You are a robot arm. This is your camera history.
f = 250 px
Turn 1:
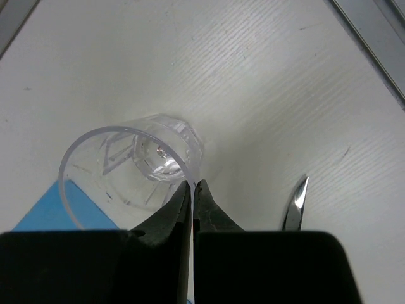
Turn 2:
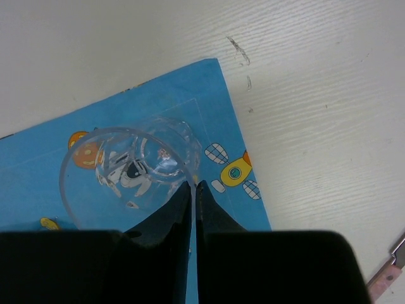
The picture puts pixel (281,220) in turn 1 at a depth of 23.9 centimetres.
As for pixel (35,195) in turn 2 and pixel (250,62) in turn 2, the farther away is pixel (35,195) in turn 2.
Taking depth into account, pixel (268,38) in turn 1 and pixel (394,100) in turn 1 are 11.2 centimetres apart.
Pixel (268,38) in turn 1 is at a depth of 19.9 centimetres.
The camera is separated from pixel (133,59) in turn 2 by 21.2 centimetres.
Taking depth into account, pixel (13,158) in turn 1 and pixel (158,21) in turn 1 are 21.7 centimetres apart.
